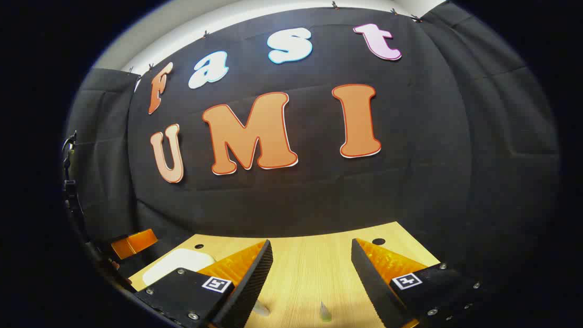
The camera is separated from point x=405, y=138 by 58.0cm.
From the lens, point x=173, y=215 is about 78.1cm away.
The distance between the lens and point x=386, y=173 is 61.7cm.
